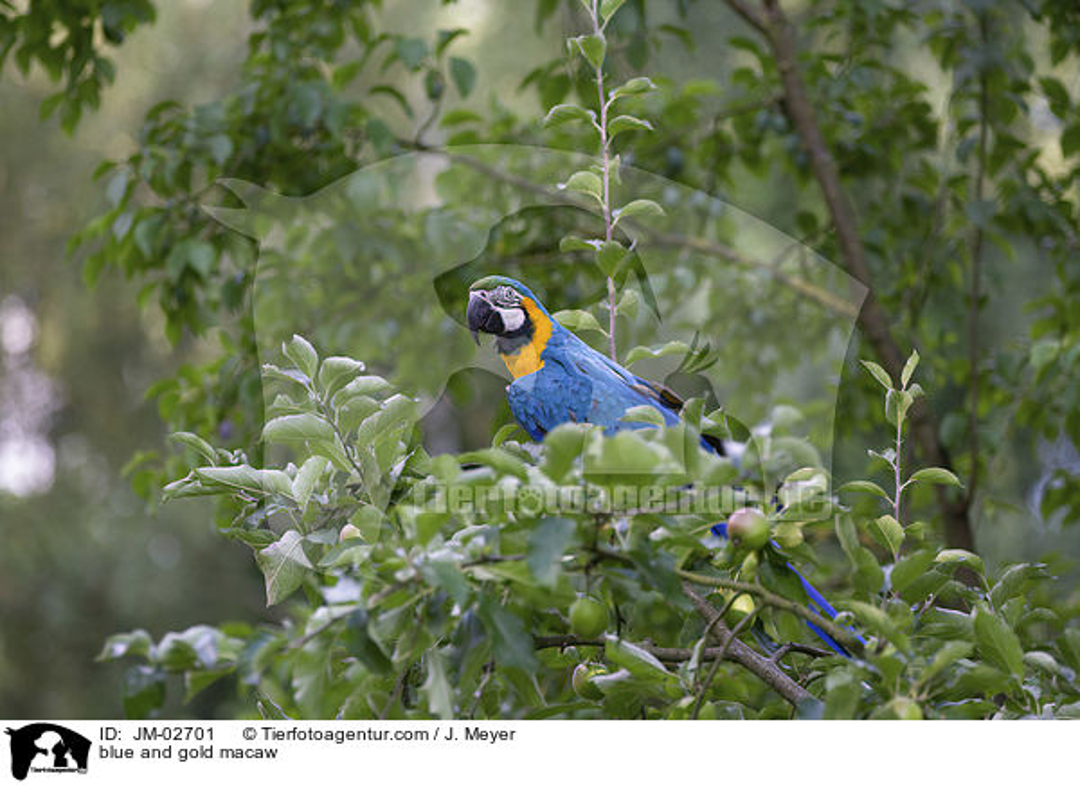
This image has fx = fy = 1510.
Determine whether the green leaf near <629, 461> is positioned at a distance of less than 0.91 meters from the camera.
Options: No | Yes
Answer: No
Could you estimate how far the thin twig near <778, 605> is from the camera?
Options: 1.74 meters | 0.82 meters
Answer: 1.74 meters
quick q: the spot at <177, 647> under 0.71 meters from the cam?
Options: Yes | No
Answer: No
